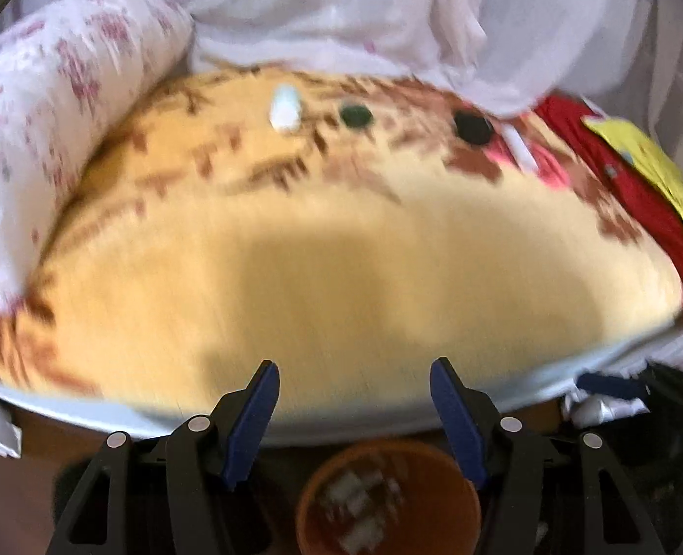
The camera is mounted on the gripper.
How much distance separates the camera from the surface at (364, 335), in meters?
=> ~0.17 meters.
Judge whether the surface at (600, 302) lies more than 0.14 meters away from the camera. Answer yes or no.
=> Yes.
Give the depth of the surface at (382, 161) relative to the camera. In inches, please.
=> ~13 inches.
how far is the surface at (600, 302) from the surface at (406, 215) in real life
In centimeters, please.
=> ~20 centimeters.
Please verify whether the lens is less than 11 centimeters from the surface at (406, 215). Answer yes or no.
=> No.
